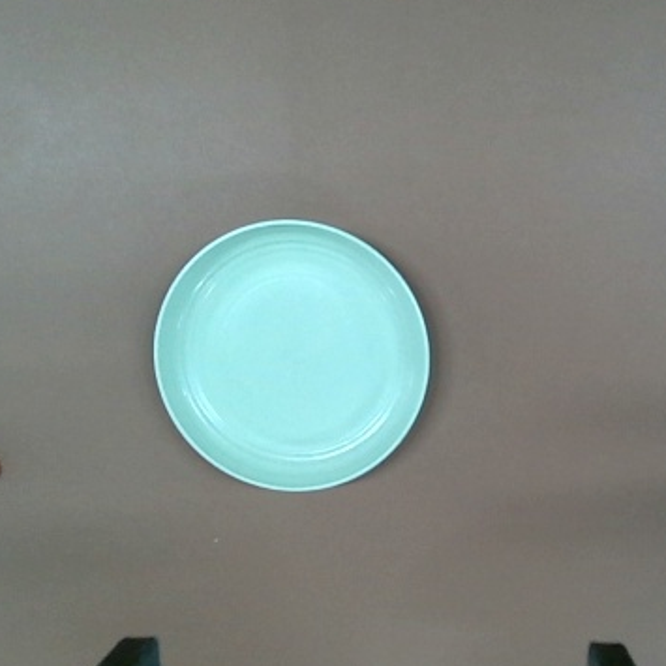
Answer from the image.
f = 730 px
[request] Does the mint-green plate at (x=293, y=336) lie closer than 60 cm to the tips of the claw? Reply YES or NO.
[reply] YES
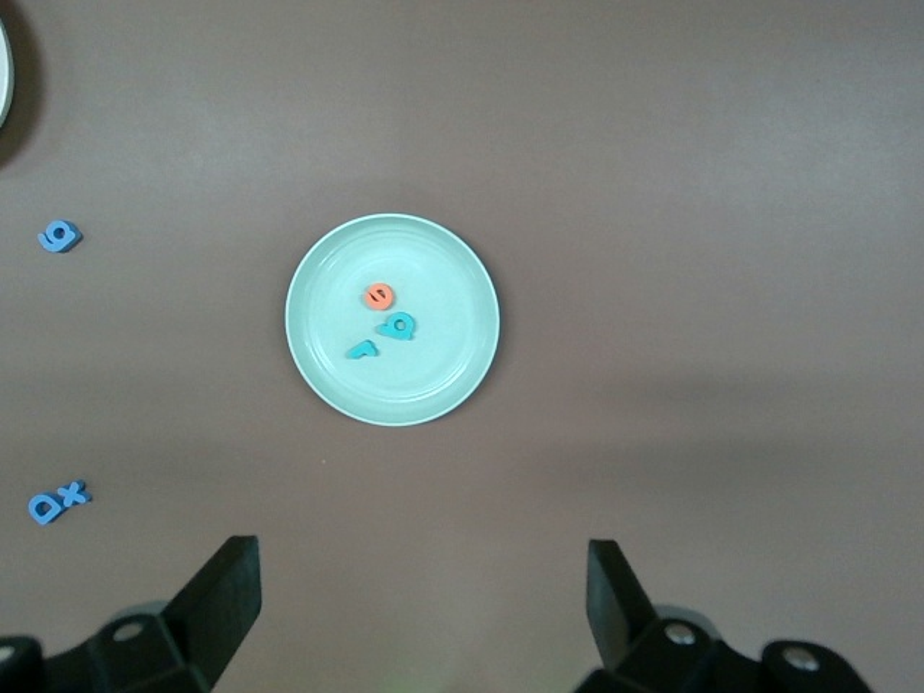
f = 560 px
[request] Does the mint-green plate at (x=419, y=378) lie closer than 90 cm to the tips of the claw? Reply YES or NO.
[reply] YES
